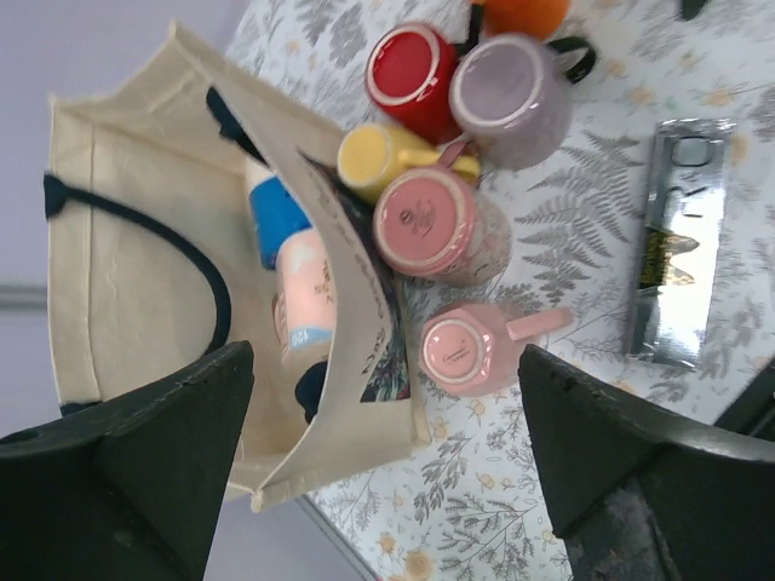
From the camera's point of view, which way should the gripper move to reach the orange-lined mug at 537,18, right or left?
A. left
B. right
B
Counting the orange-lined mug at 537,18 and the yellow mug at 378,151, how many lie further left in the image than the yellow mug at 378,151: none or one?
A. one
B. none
B
